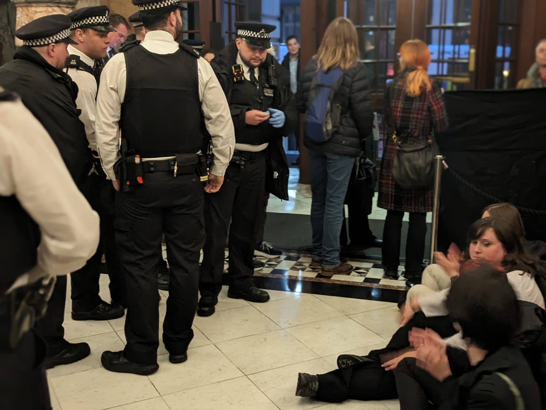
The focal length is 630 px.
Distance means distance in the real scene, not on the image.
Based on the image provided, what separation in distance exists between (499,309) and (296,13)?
32.7 feet

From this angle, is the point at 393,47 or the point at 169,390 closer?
the point at 169,390

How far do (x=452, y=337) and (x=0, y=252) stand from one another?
1729 millimetres

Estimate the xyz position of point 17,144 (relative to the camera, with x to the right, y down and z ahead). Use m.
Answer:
(-0.53, -0.12, 1.31)

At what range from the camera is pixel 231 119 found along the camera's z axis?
119 inches

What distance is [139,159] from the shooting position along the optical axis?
2766mm

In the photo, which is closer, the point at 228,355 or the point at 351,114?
the point at 228,355

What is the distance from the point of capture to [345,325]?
3.43 meters

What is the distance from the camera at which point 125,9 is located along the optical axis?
568 centimetres

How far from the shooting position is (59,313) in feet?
9.62

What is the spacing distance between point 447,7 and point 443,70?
24.6 inches

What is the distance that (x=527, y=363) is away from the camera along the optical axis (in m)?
1.90

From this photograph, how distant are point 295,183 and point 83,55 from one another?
157 inches

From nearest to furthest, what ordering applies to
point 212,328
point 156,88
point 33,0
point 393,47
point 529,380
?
1. point 529,380
2. point 156,88
3. point 212,328
4. point 33,0
5. point 393,47

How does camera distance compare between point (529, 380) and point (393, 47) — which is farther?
point (393, 47)

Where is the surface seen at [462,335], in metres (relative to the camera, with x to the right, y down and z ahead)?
(0.58, 0.40, 1.94)

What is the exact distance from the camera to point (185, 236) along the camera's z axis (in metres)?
2.91

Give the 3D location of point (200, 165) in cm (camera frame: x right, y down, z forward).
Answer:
(-33, -18, 293)

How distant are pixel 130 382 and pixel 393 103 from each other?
2.28 m

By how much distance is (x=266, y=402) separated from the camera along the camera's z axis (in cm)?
264

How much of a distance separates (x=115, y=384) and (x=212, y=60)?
1.80 meters

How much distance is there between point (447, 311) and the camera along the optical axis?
2.39 metres

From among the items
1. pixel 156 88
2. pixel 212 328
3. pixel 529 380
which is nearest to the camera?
pixel 529 380
